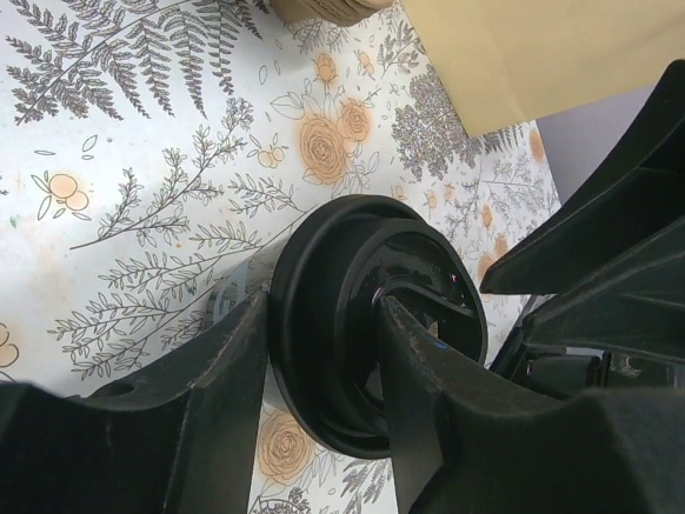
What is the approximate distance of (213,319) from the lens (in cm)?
22.2

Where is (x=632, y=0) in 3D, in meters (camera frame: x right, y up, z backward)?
(0.198, 0.175, -0.317)

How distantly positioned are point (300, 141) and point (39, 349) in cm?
17.4

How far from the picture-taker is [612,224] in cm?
19.7

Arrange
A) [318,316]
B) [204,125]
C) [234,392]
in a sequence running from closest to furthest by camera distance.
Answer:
[234,392]
[318,316]
[204,125]

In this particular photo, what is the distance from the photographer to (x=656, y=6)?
0.315 m

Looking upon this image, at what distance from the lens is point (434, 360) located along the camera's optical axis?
0.092m

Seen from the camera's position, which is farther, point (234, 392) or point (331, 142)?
point (331, 142)

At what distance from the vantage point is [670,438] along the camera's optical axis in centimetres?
3.2

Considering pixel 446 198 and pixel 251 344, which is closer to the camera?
pixel 251 344

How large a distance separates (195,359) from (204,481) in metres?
0.026

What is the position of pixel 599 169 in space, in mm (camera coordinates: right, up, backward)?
(109, 37, -198)

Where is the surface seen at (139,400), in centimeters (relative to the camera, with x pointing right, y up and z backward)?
(-2.9, -2.1, -6.5)

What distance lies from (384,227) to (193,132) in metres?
0.127

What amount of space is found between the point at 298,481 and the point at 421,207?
0.215m

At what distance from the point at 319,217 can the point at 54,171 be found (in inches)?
4.44

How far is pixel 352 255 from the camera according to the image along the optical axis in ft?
0.450

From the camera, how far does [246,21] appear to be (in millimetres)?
255

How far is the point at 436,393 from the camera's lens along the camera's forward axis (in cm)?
7.3

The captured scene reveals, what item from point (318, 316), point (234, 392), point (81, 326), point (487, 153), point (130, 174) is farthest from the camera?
point (487, 153)

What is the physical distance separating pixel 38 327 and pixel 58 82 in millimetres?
98

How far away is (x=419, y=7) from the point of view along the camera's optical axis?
0.374 metres
